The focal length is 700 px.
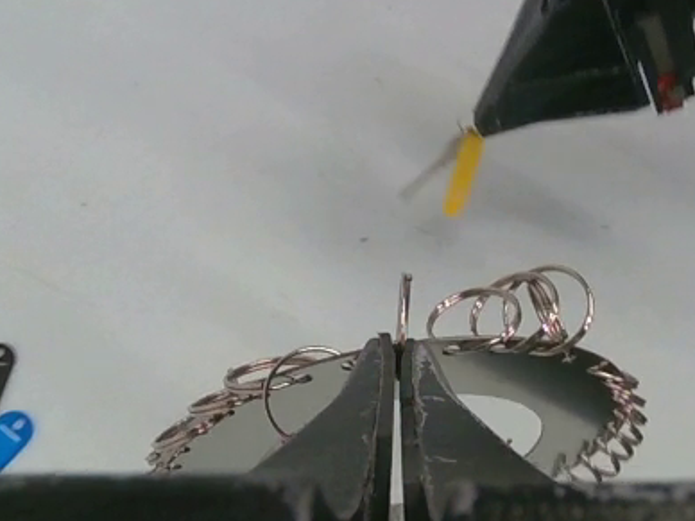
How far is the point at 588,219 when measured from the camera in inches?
16.37

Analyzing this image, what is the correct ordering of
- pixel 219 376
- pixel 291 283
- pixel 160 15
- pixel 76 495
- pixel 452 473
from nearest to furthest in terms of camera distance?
1. pixel 76 495
2. pixel 452 473
3. pixel 219 376
4. pixel 291 283
5. pixel 160 15

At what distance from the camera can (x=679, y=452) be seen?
1.109ft

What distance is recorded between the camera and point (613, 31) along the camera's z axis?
0.272 meters

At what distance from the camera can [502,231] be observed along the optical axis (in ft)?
1.371

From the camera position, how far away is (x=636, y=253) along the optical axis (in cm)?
40.0

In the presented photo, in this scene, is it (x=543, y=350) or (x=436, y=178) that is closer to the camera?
(x=543, y=350)

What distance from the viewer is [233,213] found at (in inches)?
17.55

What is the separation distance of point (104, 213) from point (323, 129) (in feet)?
0.493

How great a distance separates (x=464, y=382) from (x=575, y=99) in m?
0.186

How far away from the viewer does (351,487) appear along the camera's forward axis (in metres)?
0.074

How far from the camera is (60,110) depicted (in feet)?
1.667

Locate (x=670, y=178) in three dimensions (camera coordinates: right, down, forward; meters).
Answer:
(0.204, -0.052, 0.425)

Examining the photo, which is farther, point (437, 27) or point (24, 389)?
point (437, 27)

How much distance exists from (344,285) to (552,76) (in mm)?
171

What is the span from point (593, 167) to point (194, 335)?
10.45 inches

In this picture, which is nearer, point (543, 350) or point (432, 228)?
point (543, 350)

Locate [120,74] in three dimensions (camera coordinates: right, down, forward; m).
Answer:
(-0.163, -0.134, 0.522)

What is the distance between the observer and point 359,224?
1.416 feet

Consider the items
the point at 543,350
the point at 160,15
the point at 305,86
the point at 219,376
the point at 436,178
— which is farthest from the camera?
the point at 160,15

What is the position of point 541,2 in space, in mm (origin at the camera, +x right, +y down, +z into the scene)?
(80, -106, 284)

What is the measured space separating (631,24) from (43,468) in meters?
0.349

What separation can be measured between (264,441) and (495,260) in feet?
0.798
